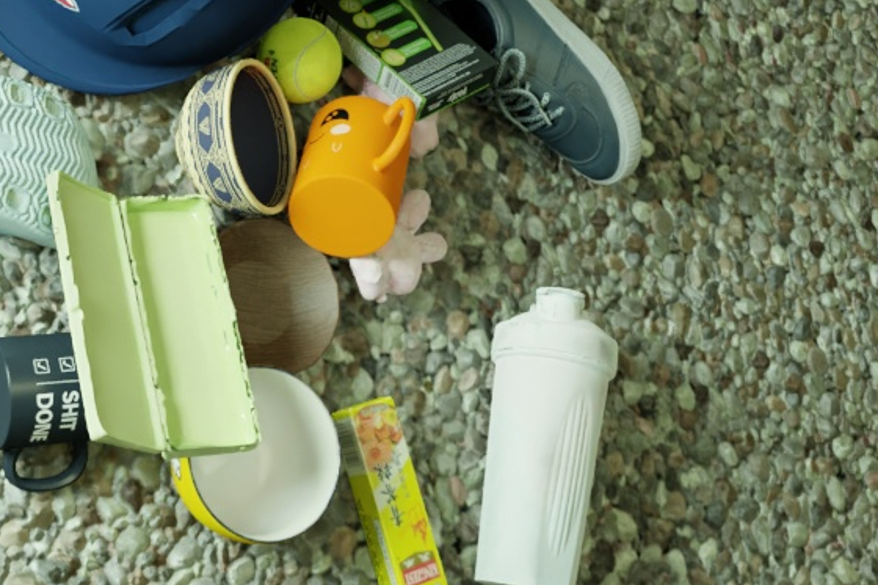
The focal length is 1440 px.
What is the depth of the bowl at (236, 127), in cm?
104.0
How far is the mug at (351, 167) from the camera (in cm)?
105.0
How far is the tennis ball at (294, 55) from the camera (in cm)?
109.4
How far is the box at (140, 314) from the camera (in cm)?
93.5
